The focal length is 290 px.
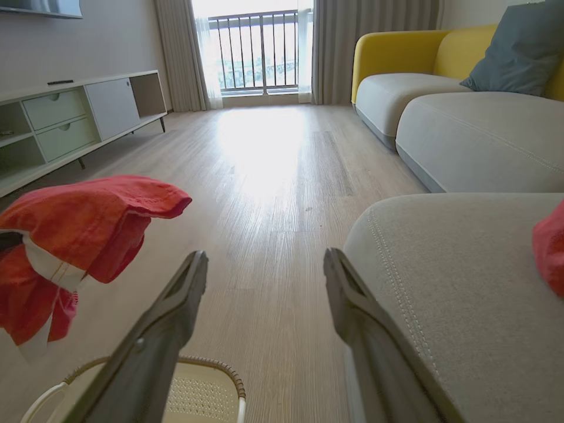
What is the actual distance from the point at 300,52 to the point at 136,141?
201.3 cm

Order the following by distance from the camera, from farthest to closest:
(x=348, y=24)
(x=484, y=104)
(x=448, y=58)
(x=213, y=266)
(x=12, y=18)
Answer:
(x=348, y=24)
(x=448, y=58)
(x=12, y=18)
(x=484, y=104)
(x=213, y=266)

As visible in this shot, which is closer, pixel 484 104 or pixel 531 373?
pixel 531 373

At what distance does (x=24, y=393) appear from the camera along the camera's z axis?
21.48 inches

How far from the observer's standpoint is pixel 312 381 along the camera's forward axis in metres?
0.58

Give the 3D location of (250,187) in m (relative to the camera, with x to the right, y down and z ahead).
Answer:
(-0.149, -0.111, 1.385)

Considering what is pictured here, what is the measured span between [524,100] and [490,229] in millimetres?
1024

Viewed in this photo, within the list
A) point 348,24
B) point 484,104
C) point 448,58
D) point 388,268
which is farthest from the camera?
point 348,24

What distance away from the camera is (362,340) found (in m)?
0.07

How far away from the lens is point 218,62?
3.17 metres

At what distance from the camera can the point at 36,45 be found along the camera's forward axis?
5.022 ft

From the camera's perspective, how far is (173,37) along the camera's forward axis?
2875 mm

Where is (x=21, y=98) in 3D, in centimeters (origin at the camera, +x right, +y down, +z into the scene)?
(-108.0, -47.1, 111.3)

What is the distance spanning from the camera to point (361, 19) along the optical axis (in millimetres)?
2997

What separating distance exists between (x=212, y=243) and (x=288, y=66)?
288.1 cm

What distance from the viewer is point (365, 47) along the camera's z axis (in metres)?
2.41

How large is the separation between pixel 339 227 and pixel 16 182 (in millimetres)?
1309

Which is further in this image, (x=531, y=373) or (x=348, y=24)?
(x=348, y=24)

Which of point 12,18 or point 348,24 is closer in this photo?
point 12,18

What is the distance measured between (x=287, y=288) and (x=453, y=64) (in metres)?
2.06

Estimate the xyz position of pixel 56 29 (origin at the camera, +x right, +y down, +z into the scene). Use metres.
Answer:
(-1.386, -1.122, 1.656)

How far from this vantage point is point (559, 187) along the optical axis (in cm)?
61.0

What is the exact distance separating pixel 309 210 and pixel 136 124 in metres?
1.49
